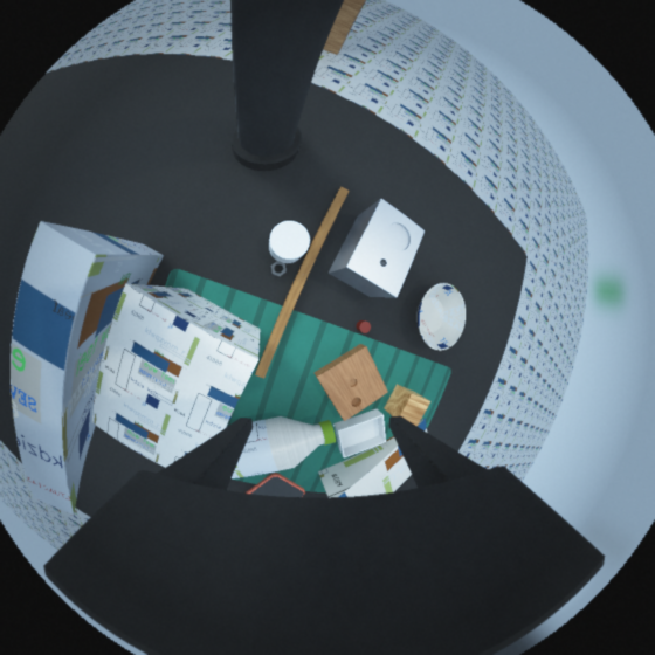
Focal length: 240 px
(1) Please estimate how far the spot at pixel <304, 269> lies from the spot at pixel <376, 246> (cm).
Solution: 9
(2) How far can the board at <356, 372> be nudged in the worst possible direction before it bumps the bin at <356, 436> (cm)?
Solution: 1
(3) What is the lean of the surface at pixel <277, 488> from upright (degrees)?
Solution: 90
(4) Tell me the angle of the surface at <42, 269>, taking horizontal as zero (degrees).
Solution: 20
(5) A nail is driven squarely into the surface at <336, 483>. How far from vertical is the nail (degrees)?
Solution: 90
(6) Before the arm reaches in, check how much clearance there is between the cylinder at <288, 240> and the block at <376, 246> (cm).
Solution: 4
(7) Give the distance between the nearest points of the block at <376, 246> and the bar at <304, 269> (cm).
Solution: 2
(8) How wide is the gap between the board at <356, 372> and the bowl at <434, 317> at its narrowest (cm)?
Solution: 7
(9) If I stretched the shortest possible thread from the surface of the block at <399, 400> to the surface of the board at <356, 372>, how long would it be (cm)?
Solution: 2
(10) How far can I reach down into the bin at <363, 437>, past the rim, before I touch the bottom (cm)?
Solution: 2
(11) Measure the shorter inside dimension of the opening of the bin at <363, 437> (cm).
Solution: 5
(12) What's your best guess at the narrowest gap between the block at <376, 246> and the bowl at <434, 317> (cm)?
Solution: 6
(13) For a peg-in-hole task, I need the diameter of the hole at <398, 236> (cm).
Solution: 3
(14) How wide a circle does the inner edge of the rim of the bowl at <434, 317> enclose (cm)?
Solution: 9
